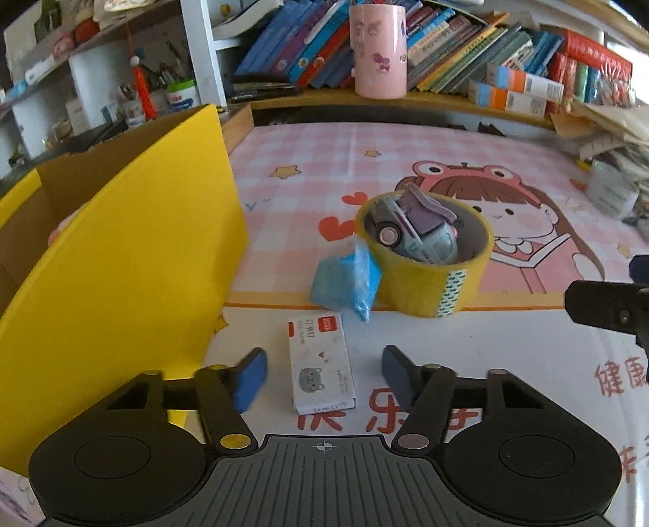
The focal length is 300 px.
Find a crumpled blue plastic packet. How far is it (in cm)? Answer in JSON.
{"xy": [345, 282], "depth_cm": 15.7}
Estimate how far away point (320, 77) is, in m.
0.457
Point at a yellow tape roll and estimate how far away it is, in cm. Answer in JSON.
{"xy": [426, 284], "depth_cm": 16.0}
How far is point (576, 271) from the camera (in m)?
0.193
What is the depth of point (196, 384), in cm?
8.3
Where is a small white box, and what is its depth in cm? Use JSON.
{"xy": [321, 363], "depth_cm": 14.8}
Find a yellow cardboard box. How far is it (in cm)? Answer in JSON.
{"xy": [122, 264], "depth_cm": 10.0}
